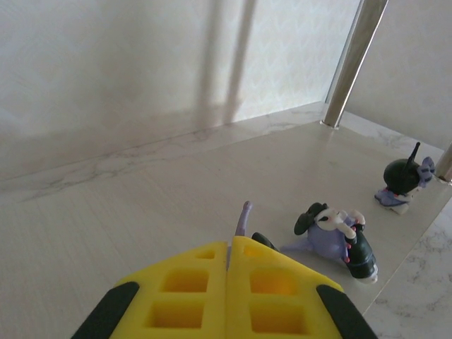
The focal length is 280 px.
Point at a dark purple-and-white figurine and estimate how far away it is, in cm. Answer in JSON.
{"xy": [336, 238], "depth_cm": 17.8}
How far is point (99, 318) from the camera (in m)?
0.051
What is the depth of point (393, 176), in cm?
24.6
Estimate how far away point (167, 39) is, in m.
0.357
